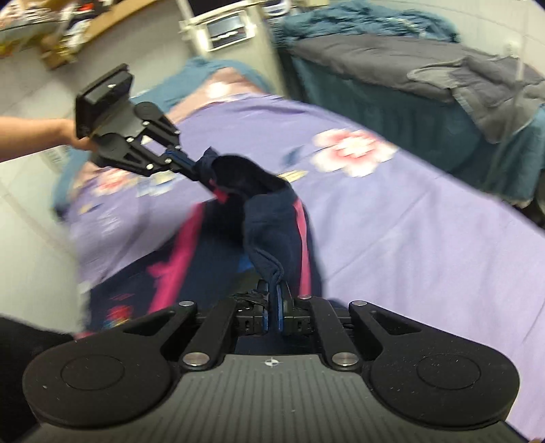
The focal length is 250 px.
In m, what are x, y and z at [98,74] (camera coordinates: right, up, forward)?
(-1.058, 0.915, 1.018)

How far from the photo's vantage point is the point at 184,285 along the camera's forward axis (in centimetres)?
33.2

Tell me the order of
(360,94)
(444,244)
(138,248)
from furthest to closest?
(360,94), (138,248), (444,244)

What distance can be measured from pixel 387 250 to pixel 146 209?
1.470 ft

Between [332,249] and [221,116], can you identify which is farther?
[221,116]

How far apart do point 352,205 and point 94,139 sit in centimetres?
39.1

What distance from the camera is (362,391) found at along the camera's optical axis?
1.76 inches

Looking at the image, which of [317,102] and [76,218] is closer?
[76,218]

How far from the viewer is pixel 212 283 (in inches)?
12.81

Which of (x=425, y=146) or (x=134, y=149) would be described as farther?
(x=425, y=146)

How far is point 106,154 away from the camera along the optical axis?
11.14 inches

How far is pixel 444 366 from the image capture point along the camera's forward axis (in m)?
0.047

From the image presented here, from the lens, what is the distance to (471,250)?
243 millimetres

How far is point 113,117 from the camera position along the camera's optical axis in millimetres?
297

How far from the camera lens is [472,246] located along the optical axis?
24.5 cm

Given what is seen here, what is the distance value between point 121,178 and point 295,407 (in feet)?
2.317

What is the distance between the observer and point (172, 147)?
333mm

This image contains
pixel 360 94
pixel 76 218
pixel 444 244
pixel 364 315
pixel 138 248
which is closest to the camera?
pixel 364 315

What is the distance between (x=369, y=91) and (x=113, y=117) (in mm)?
862

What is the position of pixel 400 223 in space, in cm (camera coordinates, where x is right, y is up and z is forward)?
(16.4, 0.7, 30.6)

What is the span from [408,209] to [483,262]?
12.9 cm

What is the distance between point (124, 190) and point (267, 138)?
0.374m

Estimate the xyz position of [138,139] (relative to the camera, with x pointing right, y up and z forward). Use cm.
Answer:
(-19.9, 12.8, 31.1)
